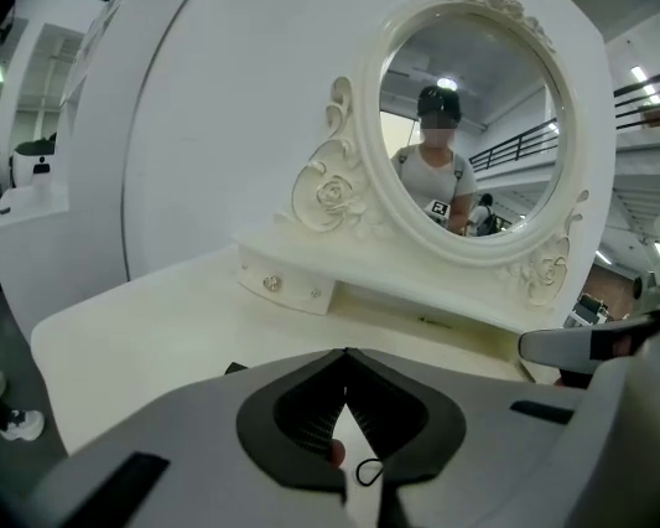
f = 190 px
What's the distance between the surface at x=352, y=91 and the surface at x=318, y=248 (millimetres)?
300
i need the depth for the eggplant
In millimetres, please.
no eggplant in this image
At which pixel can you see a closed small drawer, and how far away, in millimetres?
x=282, y=286, 277mm
